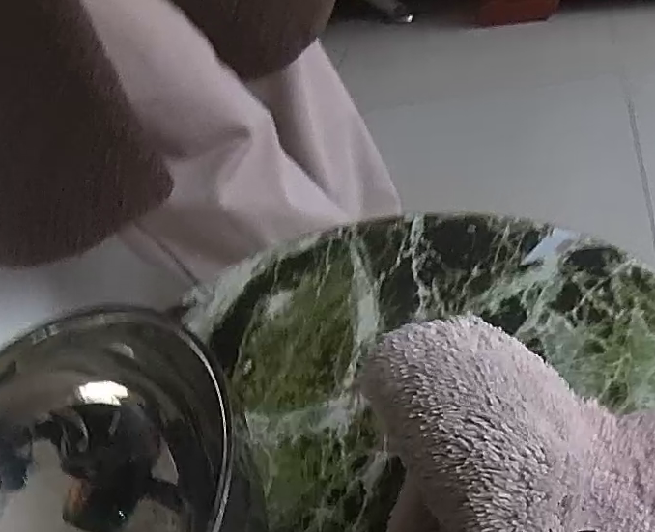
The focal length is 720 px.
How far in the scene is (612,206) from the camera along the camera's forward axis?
94.8 cm

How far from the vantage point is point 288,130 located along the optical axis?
2.304 feet

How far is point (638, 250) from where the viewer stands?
873 millimetres

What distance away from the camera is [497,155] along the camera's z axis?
111.7 cm

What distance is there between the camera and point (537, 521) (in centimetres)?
11.9

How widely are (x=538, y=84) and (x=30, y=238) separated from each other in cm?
95.6

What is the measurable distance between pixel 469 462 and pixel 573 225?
34.58 inches

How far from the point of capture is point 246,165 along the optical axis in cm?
60.6

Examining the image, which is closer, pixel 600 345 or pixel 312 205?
pixel 600 345

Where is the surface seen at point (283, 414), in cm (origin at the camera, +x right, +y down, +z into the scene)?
(-1.6, 4.9, 24.1)

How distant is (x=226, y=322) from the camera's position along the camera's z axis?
0.935 feet

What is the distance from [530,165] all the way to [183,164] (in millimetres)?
651

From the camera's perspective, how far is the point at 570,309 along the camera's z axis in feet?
0.756

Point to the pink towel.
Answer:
(562, 443)

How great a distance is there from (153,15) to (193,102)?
0.078 meters

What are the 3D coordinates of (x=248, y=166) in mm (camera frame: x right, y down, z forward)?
(-68, -84, 607)

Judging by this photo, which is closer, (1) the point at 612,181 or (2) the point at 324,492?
(2) the point at 324,492

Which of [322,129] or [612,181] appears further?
[612,181]
